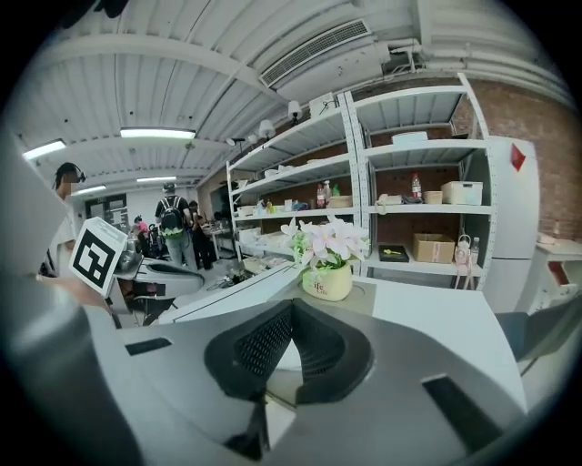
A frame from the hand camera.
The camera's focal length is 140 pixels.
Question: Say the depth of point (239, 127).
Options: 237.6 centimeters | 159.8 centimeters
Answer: 237.6 centimeters

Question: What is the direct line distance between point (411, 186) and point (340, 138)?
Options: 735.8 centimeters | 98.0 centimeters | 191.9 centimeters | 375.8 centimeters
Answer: 98.0 centimeters

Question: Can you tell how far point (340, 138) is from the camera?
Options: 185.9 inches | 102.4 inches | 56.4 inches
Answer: 56.4 inches

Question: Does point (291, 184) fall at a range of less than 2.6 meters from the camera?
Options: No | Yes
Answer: Yes

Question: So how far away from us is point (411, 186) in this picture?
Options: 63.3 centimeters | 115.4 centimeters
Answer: 115.4 centimeters

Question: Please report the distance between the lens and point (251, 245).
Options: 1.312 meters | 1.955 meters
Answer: 1.955 meters

